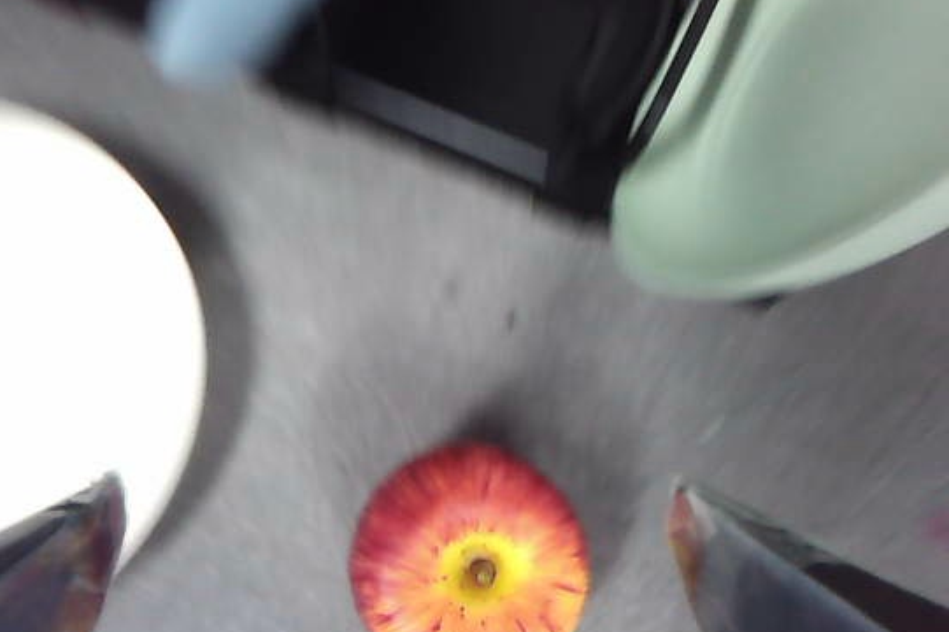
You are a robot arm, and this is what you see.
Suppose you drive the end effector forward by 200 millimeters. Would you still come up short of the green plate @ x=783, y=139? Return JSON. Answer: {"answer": false}
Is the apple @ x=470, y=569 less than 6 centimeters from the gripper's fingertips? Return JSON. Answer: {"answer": false}
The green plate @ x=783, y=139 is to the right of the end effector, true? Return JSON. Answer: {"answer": true}
